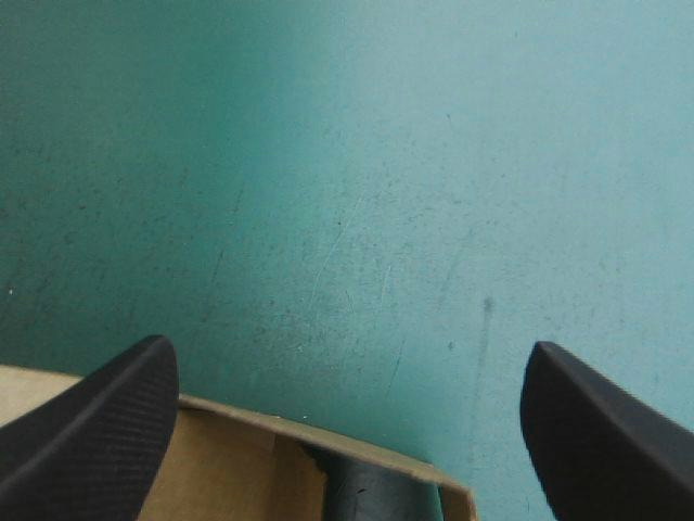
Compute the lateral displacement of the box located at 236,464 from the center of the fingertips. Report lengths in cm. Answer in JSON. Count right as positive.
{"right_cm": -7.1}
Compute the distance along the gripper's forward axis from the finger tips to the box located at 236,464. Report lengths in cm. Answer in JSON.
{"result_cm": 16.7}
